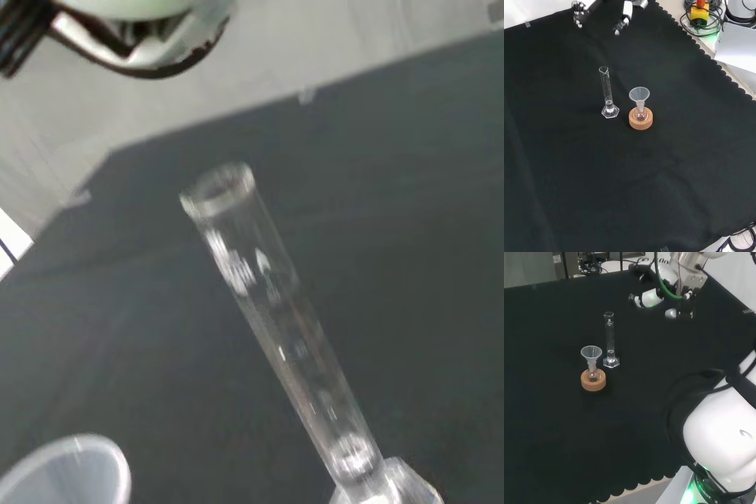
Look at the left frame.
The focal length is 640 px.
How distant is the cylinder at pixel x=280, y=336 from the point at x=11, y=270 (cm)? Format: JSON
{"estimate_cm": 62.2}
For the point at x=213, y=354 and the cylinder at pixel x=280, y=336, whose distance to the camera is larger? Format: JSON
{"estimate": "point at x=213, y=354"}
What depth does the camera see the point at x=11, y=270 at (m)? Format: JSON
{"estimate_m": 0.796}
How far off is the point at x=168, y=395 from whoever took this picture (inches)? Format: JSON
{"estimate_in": 18.8}
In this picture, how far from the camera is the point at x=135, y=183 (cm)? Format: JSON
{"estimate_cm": 86.8}
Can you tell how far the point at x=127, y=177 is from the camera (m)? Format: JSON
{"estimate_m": 0.895}
